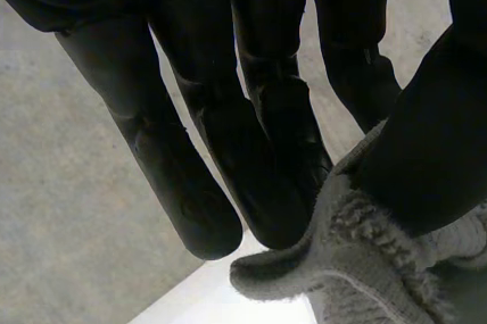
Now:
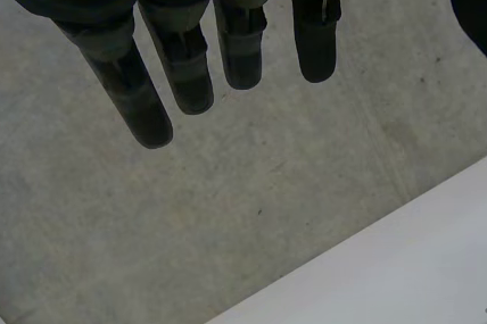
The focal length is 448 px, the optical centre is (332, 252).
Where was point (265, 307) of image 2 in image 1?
[214, 273]
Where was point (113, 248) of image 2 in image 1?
[55, 235]
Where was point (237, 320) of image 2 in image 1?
[189, 289]
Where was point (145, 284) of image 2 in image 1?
[94, 267]
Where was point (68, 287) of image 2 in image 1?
[16, 279]
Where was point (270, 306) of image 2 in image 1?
[219, 271]
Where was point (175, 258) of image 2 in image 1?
[120, 238]
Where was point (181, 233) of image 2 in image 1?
[122, 212]
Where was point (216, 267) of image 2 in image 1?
[163, 242]
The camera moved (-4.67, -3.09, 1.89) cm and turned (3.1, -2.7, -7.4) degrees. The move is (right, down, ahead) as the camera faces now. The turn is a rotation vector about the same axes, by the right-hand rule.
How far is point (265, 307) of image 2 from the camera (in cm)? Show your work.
Match in image 1: (214, 273)
Lens distortion: small
With the camera's turn undone = (214, 273) rotated by (-3.1, 2.7, 7.4) degrees = (233, 283)
Parallax in x = 233 - 265 = -32 px
Pixels from centre = 233 - 332 = -99 px
Depth = (focal length * move right - pixels from centre * move ahead) / parallax = (448 * (-4.67) - (-99) * 1.89) / (-32) = (-2092.16 - (-187.11)) / (-32) = -1905.05 / (-32) = 59.5 cm
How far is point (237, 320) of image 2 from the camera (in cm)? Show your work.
Match in image 1: (189, 289)
Lens distortion: small
With the camera's turn undone = (189, 289) rotated by (-3.1, 2.7, 7.4) degrees = (206, 296)
Parallax in x = 206 - 237 = -31 px
Pixels from centre = 206 - 332 = -126 px
Depth = (focal length * move right - pixels from centre * move ahead) / parallax = (448 * (-4.67) - (-126) * 1.89) / (-31) = (-2092.16 - (-238.14)) / (-31) = -1854.02 / (-31) = 59.8 cm
